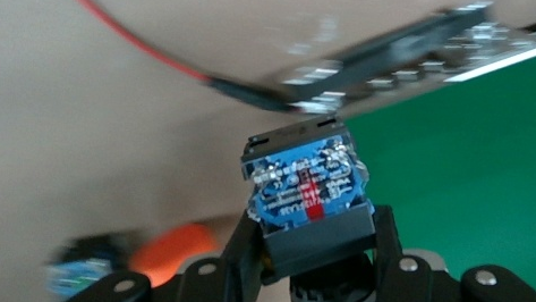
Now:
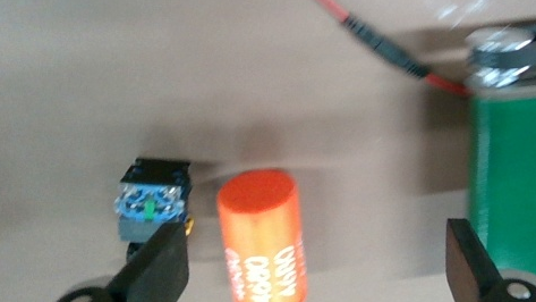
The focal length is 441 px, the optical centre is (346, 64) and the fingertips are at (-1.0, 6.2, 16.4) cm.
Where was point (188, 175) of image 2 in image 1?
[114, 246]
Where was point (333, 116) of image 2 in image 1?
[228, 163]
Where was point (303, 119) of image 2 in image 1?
[202, 173]
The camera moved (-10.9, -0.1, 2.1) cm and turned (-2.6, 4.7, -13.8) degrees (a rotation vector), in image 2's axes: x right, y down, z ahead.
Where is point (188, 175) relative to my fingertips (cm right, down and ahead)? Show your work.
In image 1: (114, 246)
Lens distortion: small
With the camera's turn undone = (114, 246) rotated by (2.6, -4.7, 13.8) degrees = (33, 165)
Shift in x = 33 - 188 = -155 px
Pixels from centre = 33 - 346 = -313 px
Depth = (focal length * move right - pixels from centre * move ahead) / shift = (441 * (-10.9) - (-313) * 2.1) / (-155) = (-4806.9 - (-657.3)) / (-155) = -4149.6 / (-155) = 26.8 cm
Right of the camera = (x - centre x) * depth / focal length = (188 - 346) * 26.8 / 441 = -9.6 cm
Down from the camera = (y - centre y) * depth / focal length = (175 - 64) * 26.8 / 441 = 6.7 cm
From the fingertips = (right, down, depth) - fingertips = (-9.6, 6.7, 26.8) - (-1.0, 6.2, 16.4) = (-8.6, 0.5, 10.4) cm
Between the fingers? no
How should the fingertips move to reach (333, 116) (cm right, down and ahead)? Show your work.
In image 1: (228, 163)
Lens distortion: small
With the camera's turn undone = (228, 163) rotated by (2.6, -4.7, 13.8) degrees = (171, 109)
Shift in x = 171 - 333 = -162 px
Pixels from centre = 171 - 346 = -175 px
Depth = (focal length * move right - pixels from centre * move ahead) / shift = (441 * (-10.9) - (-175) * 2.1) / (-162) = (-4806.9 - (-367.5)) / (-162) = -4439.4 / (-162) = 27.4 cm
Right of the camera = (x - centre x) * depth / focal length = (333 - 346) * 27.4 / 441 = -0.8 cm
Down from the camera = (y - centre y) * depth / focal length = (116 - 64) * 27.4 / 441 = 3.2 cm
From the fingertips = (right, down, depth) - fingertips = (-0.8, 3.2, 27.4) - (-1.0, 6.2, 16.4) = (0.2, -3.0, 11.0) cm
Between the fingers? no
